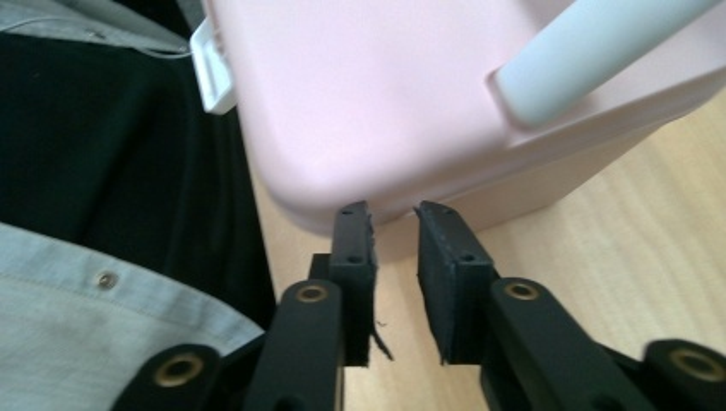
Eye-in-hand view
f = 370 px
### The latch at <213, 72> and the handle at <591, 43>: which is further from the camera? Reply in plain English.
My answer is the latch.

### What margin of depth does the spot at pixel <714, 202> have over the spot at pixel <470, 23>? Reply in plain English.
About 0.104 m.

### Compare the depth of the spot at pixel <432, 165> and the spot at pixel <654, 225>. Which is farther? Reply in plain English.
That would be the spot at pixel <654, 225>.

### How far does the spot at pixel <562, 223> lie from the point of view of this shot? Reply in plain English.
Its depth is about 0.234 m.

